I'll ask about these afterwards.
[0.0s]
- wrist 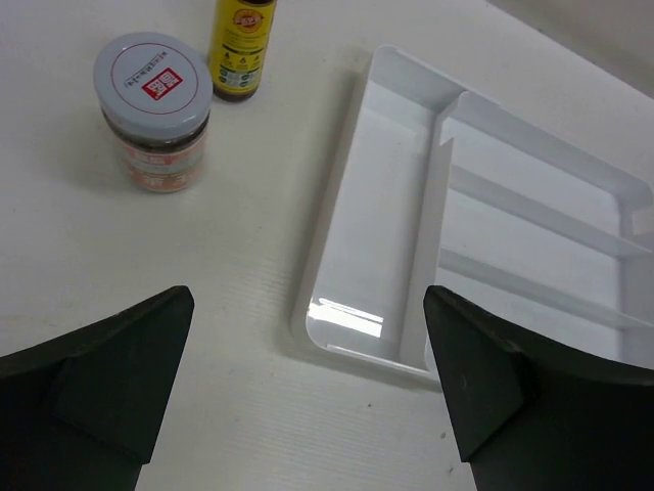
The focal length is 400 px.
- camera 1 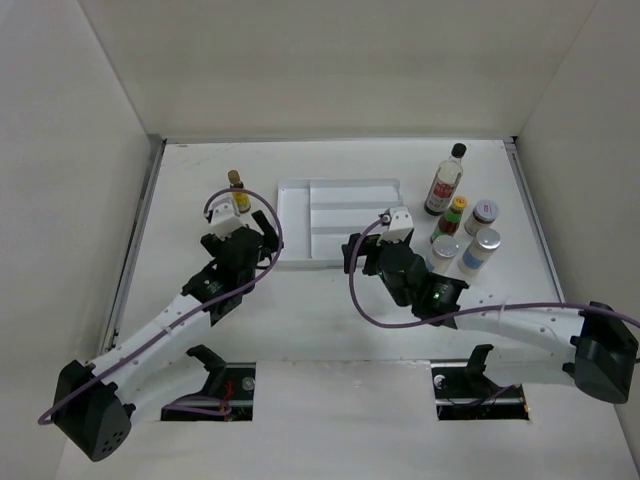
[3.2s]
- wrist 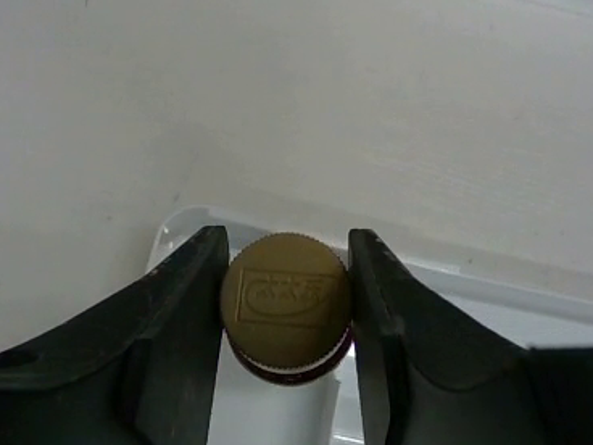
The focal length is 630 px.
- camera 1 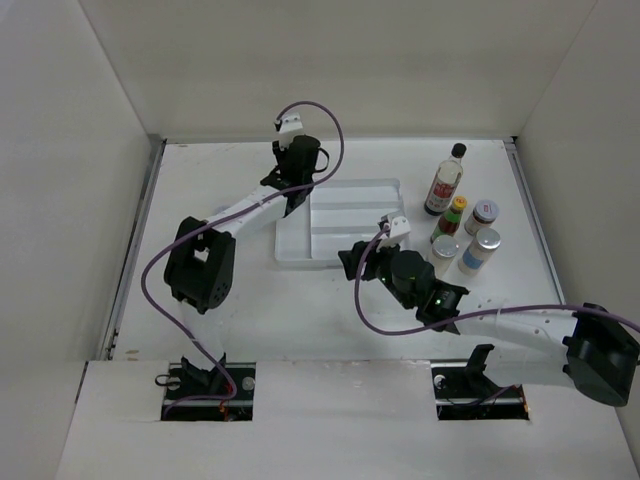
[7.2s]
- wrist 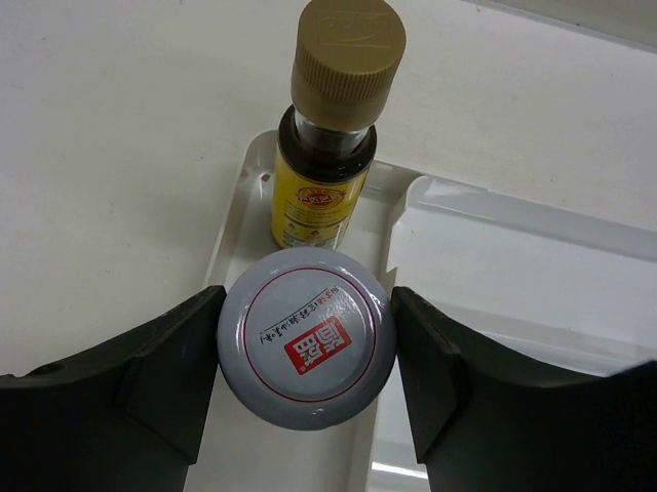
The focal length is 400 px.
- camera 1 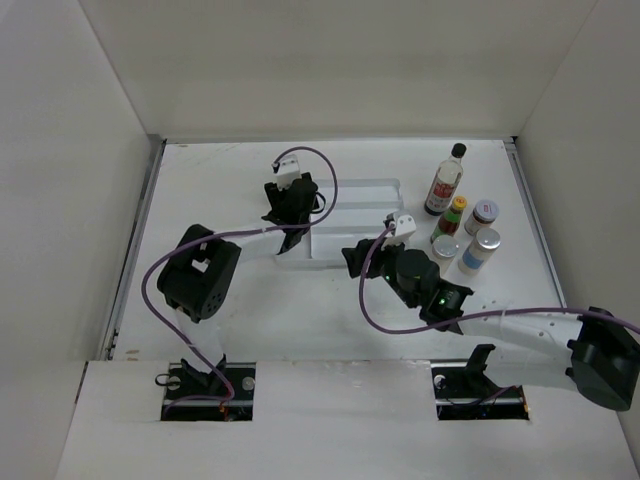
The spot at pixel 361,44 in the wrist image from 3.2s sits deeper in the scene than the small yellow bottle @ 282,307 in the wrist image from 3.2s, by 9 inches.
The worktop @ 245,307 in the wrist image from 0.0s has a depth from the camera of 12 inches.
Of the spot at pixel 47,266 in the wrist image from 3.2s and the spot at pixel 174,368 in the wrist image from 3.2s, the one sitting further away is the spot at pixel 47,266 in the wrist image from 3.2s.
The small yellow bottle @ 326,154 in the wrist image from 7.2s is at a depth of 5 inches.
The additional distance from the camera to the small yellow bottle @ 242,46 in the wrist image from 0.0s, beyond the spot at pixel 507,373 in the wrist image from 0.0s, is 7 inches.
